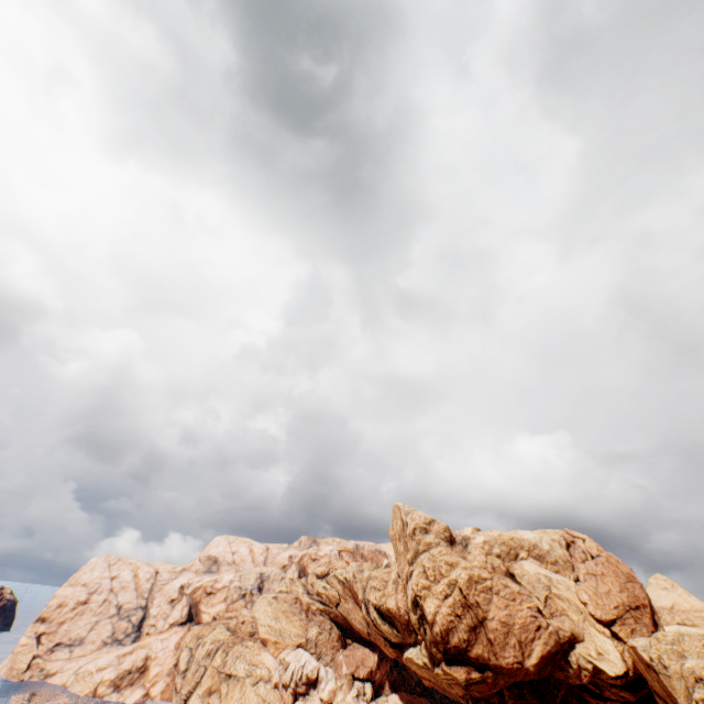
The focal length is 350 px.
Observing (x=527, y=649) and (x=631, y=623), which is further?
(x=631, y=623)

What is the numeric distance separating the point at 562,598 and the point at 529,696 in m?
15.3

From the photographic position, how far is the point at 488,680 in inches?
2085

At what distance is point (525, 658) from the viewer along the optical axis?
169 ft

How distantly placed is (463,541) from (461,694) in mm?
24519

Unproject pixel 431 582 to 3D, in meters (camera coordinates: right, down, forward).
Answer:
(13.61, 39.34, 60.09)

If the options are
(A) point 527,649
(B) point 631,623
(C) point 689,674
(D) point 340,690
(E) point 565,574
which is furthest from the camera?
(D) point 340,690

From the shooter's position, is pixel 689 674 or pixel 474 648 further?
pixel 474 648

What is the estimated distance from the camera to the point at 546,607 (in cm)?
5828

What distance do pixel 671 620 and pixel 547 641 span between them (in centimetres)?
3440

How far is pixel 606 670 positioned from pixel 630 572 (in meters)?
17.3

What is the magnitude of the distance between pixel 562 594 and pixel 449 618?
21869 mm

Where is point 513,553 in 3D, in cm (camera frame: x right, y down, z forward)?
(3153, 3950, 6888)

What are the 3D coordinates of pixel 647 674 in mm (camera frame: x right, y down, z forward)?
(42215, 46146, 50312)

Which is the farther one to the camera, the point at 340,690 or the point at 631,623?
the point at 340,690

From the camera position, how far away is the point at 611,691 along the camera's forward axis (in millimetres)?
54406

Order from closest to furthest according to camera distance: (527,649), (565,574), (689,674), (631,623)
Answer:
(689,674), (527,649), (631,623), (565,574)

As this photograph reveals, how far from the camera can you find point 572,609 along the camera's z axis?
59156 millimetres

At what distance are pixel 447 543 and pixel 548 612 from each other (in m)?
18.6

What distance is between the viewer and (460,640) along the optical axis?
54000 mm

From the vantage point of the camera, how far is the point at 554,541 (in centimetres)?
7506

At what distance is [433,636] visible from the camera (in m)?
56.1

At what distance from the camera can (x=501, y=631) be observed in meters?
53.2
